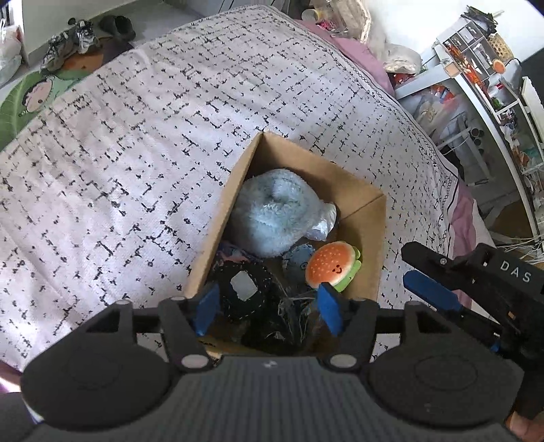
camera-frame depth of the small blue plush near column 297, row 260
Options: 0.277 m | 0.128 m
0.277 m
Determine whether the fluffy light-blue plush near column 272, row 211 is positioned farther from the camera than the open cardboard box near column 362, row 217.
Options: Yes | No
No
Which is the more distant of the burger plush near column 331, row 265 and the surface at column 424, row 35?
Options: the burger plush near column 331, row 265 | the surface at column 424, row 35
the surface at column 424, row 35
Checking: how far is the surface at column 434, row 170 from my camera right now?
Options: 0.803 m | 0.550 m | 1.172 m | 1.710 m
0.550 m
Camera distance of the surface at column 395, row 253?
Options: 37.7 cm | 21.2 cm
37.7 cm
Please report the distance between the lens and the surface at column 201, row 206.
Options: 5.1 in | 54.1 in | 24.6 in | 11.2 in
11.2 in
